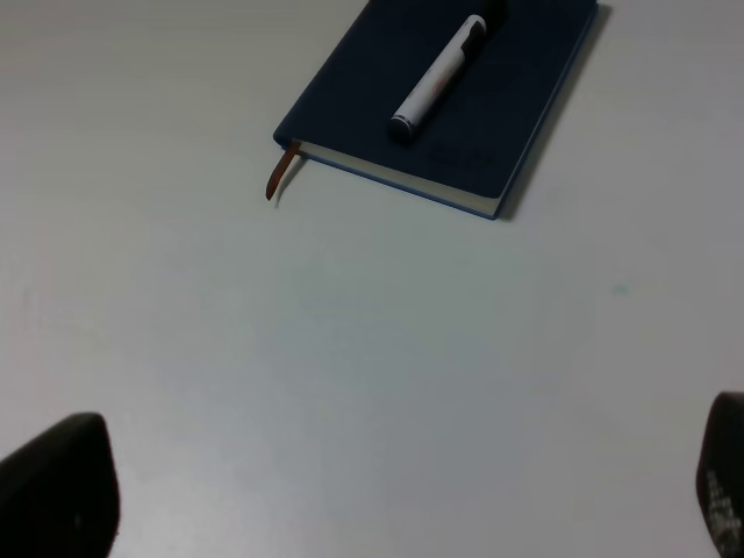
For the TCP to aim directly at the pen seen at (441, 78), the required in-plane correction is four centimetres right and two centimetres up.
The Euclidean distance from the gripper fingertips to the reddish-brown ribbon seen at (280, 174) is thirty-three centimetres.
